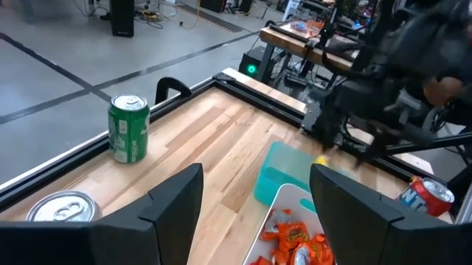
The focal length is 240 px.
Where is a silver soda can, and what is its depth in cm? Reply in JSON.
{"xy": [68, 206], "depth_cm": 23.4}
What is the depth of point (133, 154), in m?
0.426
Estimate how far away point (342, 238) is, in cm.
8.1
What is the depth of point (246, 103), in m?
0.751
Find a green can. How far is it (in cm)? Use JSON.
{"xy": [128, 110], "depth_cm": 37.2}
